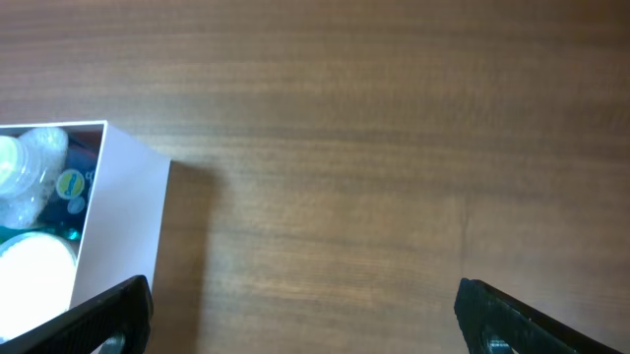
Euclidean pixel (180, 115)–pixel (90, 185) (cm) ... 12.2
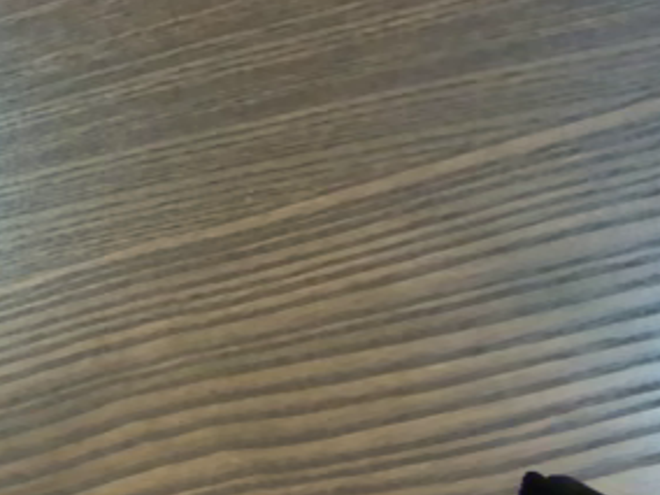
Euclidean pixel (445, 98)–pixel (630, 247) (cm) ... 6.8
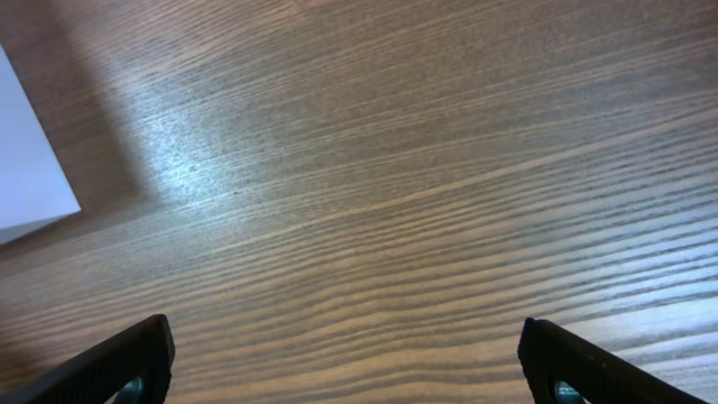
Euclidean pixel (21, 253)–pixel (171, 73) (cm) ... 19.3
